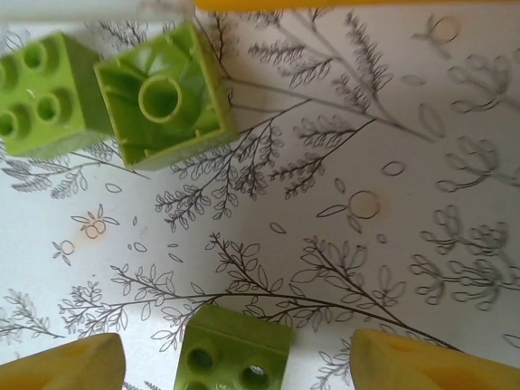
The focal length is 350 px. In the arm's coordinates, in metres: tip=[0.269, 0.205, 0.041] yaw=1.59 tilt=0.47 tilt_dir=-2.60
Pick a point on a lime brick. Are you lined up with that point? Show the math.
Lime brick: pixel (235, 353)
Where the gripper would land: (245, 334)
Gap right in the image: about -0.002 m
Gap up in the image: about -0.005 m
Image right, in the arm's axes = (cos(yaw), sin(yaw)) = (cos(1.59), sin(1.59)) = (-0.019, 1.000)
Image up, in the arm's axes = (-sin(yaw), cos(yaw)) = (-1.000, -0.019)
Move = gap right * image right + gap up * image up = -0.002 * (-0.019, 1.000) + (-0.005) * (-1.000, -0.019) = (0.005, -0.002) m
New position = tip + move = (0.269, 0.205) + (0.005, -0.002) = (0.274, 0.203) m
Length of the move = sqrt(0.005^2 + (-0.002)^2) = 0.005 m
Lined up (within 0.02 m)? 0.005 < 0.02, so yes
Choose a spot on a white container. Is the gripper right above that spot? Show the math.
White container: pixel (46, 14)
Where the gripper would land: (245, 334)
Gap right in the image: about -0.051 m
Gap up in the image: about 0.092 m
Image right, in the arm's axes = (cos(yaw), sin(yaw)) = (cos(1.59), sin(1.59)) = (-0.019, 1.000)
Image up, in the arm's axes = (-sin(yaw), cos(yaw)) = (-1.000, -0.019)
Move = gap right * image right + gap up * image up = -0.051 * (-0.019, 1.000) + 0.092 * (-1.000, -0.019) = (-0.091, -0.053) m
New position = tip + move = (0.269, 0.205) + (-0.091, -0.053) = (0.178, 0.152) m
Length of the move = sqrt((-0.091)^2 + (-0.053)^2) = 0.105 m
Lined up (within 0.02 m)? 0.105 >= 0.02, so no
